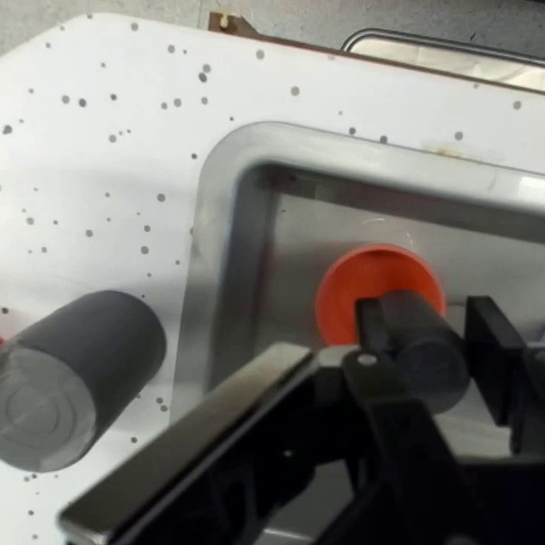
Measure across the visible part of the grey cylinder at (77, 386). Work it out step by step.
Real size ≈ 4.1 cm
Edges: (19, 334), (114, 419)
Size in pixels = √((114 - 19)² + (419 - 334)²) = 127 px
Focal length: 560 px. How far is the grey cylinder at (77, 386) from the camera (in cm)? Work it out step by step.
Depth = focal length · real size / size in pixels = 560 · 4.1 / 127 = 18.1 cm
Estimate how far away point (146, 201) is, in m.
0.223
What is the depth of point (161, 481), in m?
0.088
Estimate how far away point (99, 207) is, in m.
0.225
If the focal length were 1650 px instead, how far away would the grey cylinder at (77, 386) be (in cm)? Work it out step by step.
Depth = focal length · real size / size in pixels = 1650 · 4.1 / 127 = 53.3 cm
